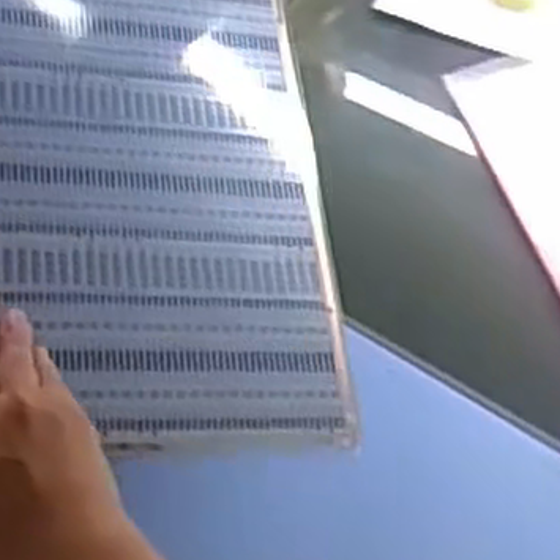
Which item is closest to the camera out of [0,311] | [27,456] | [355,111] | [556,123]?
[27,456]

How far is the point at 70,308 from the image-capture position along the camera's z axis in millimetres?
597

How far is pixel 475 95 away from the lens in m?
0.799

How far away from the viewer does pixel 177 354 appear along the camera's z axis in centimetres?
60.6

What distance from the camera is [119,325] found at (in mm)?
603

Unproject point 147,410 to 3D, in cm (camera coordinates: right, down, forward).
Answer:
(-6.1, 6.1, 58.4)

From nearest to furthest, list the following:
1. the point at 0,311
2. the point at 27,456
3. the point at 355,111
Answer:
the point at 27,456 → the point at 0,311 → the point at 355,111

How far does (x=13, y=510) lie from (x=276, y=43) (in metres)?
0.351

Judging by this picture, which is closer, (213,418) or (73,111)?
(213,418)

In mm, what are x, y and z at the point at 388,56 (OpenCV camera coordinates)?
(74, -152, 833)

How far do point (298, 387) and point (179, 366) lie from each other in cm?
6.1

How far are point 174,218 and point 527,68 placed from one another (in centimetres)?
29.3

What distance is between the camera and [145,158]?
657 mm

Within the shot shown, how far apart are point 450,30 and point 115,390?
370mm

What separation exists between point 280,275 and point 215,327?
4.8cm

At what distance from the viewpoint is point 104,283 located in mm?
610

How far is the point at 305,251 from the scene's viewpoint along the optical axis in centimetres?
65.8

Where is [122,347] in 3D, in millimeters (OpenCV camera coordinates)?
(-75, 32, 598)

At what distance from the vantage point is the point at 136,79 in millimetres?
675

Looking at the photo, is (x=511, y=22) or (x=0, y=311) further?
(x=511, y=22)

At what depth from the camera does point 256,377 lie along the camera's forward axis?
61.4 centimetres

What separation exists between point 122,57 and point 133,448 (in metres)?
0.231
